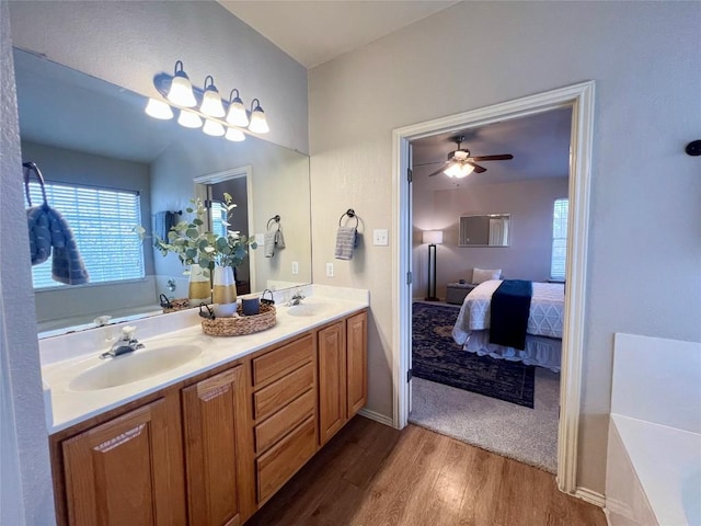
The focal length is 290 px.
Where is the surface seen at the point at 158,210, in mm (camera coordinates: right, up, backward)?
(-963, 261, -1478)

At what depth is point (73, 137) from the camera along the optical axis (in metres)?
1.21

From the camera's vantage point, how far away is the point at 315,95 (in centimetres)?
222

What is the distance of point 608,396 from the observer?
141cm

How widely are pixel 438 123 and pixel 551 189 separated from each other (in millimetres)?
4673

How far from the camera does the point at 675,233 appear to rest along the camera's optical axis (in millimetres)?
1238

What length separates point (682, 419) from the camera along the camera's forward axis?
4.19 feet

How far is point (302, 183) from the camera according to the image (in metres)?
2.29

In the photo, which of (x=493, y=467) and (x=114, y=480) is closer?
(x=114, y=480)

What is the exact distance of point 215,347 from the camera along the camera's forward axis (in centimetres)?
125

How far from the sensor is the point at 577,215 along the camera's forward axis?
139 cm

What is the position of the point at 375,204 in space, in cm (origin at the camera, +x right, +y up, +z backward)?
(17, 40, -202)

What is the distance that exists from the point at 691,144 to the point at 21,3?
2.56 metres

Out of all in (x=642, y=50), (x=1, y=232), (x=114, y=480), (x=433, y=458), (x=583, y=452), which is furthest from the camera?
(x=433, y=458)

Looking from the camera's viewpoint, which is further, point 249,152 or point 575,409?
point 249,152

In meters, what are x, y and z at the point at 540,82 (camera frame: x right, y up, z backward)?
(0.94, 0.90, -1.46)

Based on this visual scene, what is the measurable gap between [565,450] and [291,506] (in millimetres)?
1415

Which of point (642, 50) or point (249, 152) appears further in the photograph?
point (249, 152)

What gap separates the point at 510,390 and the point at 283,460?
1.98 m

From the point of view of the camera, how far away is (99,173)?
1297mm

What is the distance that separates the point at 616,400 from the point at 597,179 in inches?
41.0

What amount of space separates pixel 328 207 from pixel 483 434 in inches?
74.3

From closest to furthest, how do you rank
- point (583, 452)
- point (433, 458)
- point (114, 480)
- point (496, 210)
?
point (114, 480) < point (583, 452) < point (433, 458) < point (496, 210)
